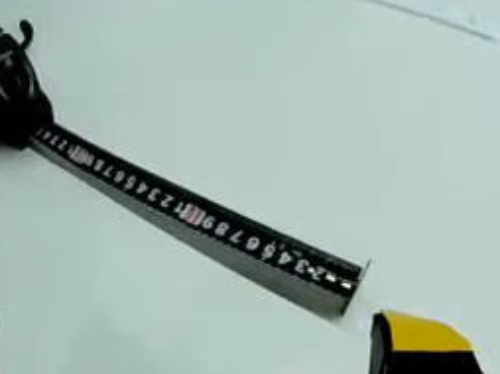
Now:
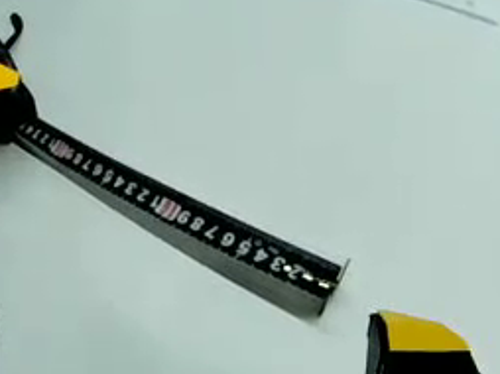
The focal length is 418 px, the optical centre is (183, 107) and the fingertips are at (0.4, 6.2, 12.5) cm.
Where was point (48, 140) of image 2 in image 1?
[66, 146]
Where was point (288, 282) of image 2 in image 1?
[312, 283]
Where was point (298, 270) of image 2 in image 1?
[321, 272]
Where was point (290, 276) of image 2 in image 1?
[314, 277]
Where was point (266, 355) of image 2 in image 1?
[291, 353]
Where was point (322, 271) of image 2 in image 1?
[344, 272]
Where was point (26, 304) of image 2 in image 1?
[35, 303]
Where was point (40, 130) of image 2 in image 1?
[58, 136]
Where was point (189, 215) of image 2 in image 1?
[214, 220]
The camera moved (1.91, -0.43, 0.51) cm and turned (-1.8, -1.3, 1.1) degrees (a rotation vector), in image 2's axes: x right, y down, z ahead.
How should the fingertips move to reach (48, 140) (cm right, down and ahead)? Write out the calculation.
Same point in image 1: (66, 146)
Lens distortion: too large to triangulate
Estimated depth ≈ 29.1 cm
Right of the camera ≈ -9.8 cm
Down from the camera ≈ 2.4 cm
Offset = (right, down, depth) - fingertips = (-9.8, 2.4, 29.1) - (0.4, 6.2, 12.5) = (-10.2, -3.8, 16.6) cm
Would the fingertips close on that exact spot? no
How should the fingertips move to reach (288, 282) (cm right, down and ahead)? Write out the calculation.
Same point in image 1: (312, 283)
Lens distortion: too large to triangulate
Estimated depth ≈ 18.6 cm
Right of the camera ≈ 5.1 cm
Down from the camera ≈ 8.5 cm
Offset = (right, down, depth) - fingertips = (5.1, 8.5, 18.6) - (0.4, 6.2, 12.5) = (4.7, 2.3, 6.1) cm
Would the fingertips close on that exact spot? no
